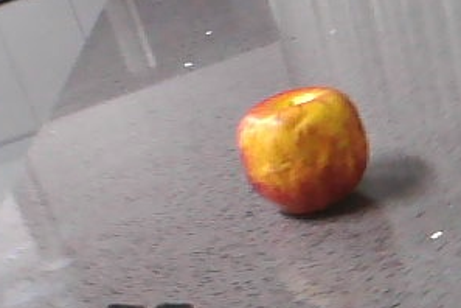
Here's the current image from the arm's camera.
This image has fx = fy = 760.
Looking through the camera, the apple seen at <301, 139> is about 0.412 metres away.
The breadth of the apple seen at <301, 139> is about 0.067 metres.
